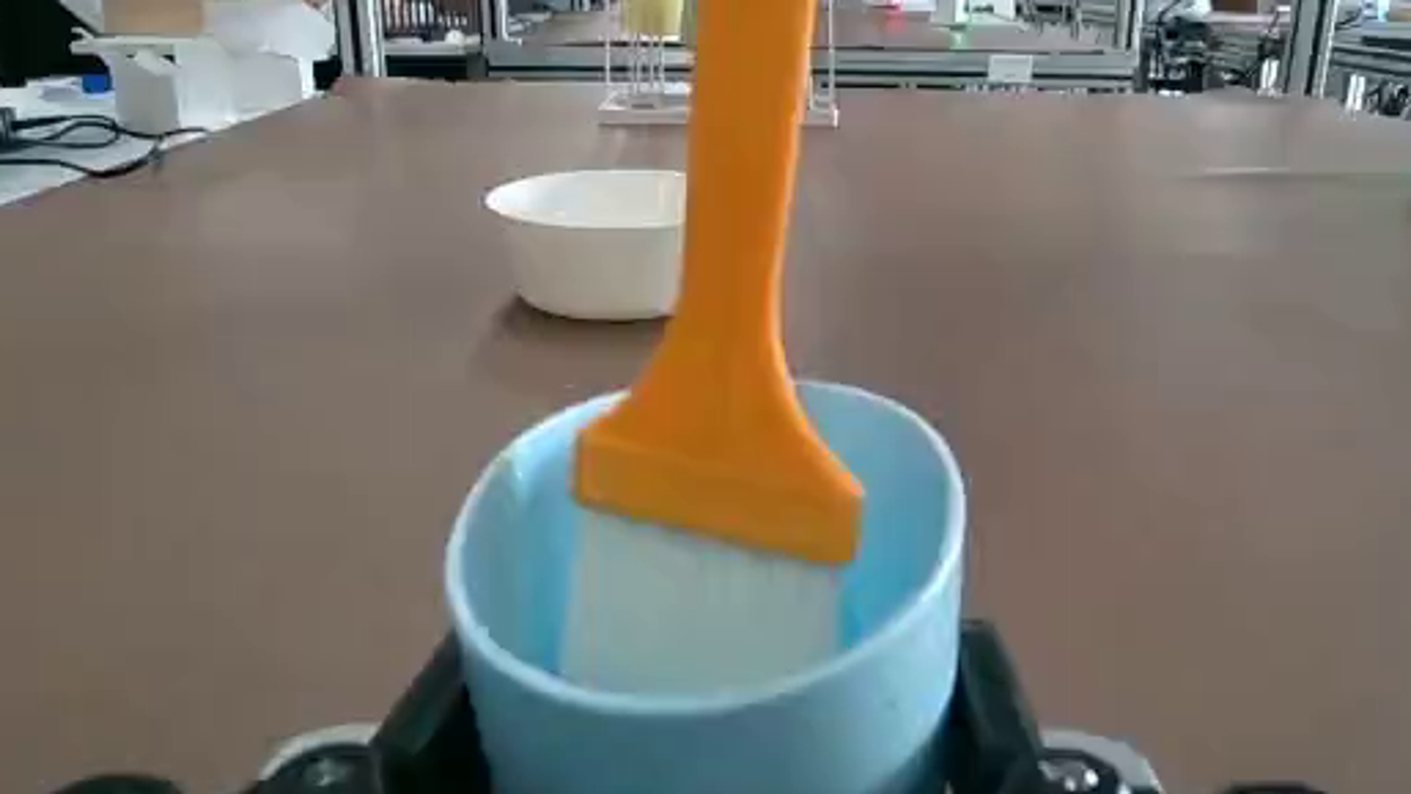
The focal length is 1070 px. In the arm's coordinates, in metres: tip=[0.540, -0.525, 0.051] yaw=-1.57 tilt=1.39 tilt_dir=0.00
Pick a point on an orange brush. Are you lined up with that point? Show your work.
Orange brush: at (728, 273)
Going straight down, the gripper lands at: (733, 657)
Offset right in the image ≈ 0.001 m
Offset up in the image ≈ -0.015 m (measured parallel to the ground, though from here the point appears above the landing spot)
Image right, in the arm's axes = (cos(yaw), sin(yaw)) = (cos(-1.57), sin(-1.57)) = (0.001, -1.000)
Image up, in the arm's axes = (-sin(yaw), cos(yaw)) = (1.000, 0.001)
Move = offset right × image right + offset up × image up = 0.001 × (0.001, -1.000) + (-0.015) × (1.000, 0.001) = (-0.015, -0.001) m
Target = tip + move = (0.540, -0.525) + (-0.015, -0.001) = (0.525, -0.526) m
Length of the move = √((-0.015)² + (-0.001)²) = 0.015 m
Lined up (within 0.02 m)? 0.015 < 0.02, so yes
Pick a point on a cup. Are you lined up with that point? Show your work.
Cup: at (712, 712)
Going straight down, the gripper lands at: (733, 657)
Offset right in the image ≈ 0.002 m
Offset up in the image ≈ -0.048 m
Image right, in the arm's axes = (cos(yaw), sin(yaw)) = (cos(-1.57), sin(-1.57)) = (0.001, -1.000)
Image up, in the arm's axes = (-sin(yaw), cos(yaw)) = (1.000, 0.001)
Move = offset right × image right + offset up × image up = 0.002 × (0.001, -1.000) + (-0.048) × (1.000, 0.001) = (-0.048, -0.002) m
Target = tip + move = (0.540, -0.525) + (-0.048, -0.002) = (0.492, -0.527) m
Length of the move = √((-0.048)² + (-0.002)²) = 0.048 m
Lined up (within 0.02 m)? 0.048 ≥ 0.02, so no
